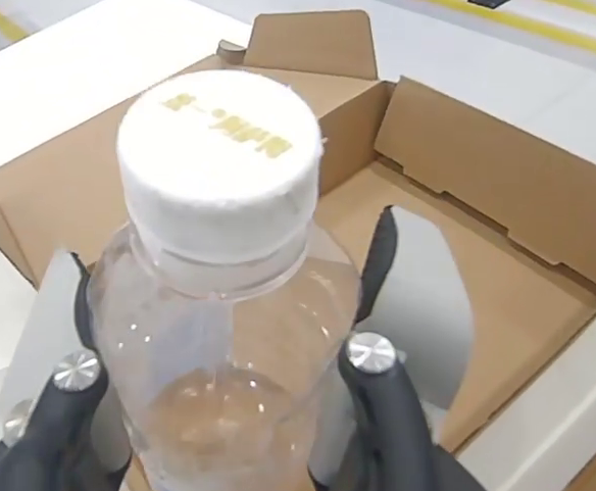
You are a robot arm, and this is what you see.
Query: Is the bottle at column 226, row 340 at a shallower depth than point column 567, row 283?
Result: Yes.
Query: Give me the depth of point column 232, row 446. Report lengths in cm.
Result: 10.4 centimetres.
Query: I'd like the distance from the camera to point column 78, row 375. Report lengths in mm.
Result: 82 millimetres.
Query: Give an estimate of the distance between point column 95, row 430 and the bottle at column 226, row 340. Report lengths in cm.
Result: 2.9 centimetres.
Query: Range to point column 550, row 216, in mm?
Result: 340 millimetres.
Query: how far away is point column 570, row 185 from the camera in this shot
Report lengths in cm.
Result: 32.8 centimetres.
